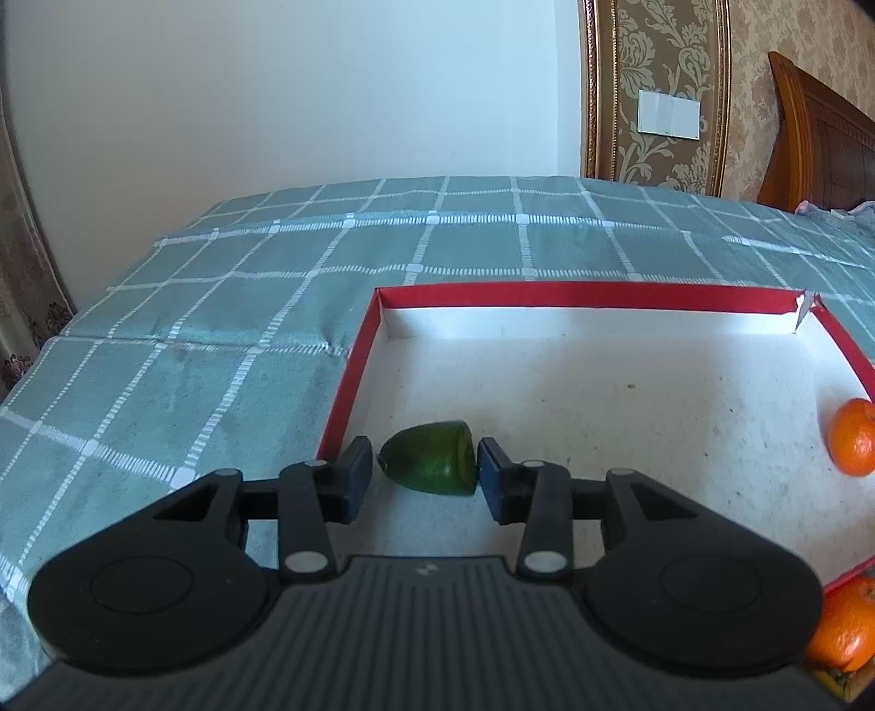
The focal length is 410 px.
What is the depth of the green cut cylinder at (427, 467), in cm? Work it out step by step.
Real size ≈ 2.5 cm
Edges: (427, 424), (427, 492)
Size in pixels = 492 - 424 = 68 px
Depth = focal length · real size / size in pixels = 410 · 2.5 / 68 = 15.1 cm
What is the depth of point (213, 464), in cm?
18.0
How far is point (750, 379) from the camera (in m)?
0.188
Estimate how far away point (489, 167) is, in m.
0.733
